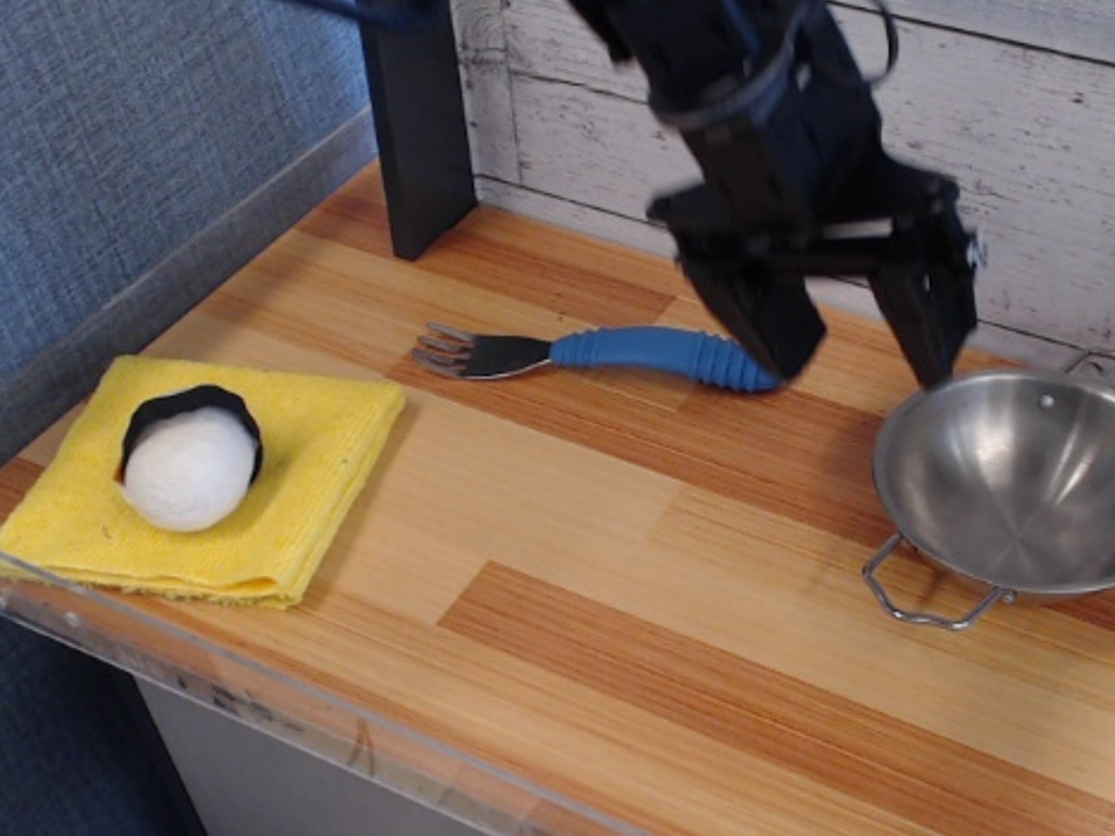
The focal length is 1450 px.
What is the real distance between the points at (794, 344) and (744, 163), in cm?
8.6
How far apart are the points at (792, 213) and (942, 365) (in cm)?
6.3
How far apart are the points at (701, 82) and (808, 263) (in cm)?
7.0
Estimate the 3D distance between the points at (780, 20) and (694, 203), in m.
0.06
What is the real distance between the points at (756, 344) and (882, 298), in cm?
6.0
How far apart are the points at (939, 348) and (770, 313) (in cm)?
6.2
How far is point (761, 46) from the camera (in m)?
0.36
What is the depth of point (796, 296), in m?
0.45
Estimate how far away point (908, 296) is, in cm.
38.9
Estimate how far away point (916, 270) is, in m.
0.38
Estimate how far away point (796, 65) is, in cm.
37.4
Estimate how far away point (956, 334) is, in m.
0.42
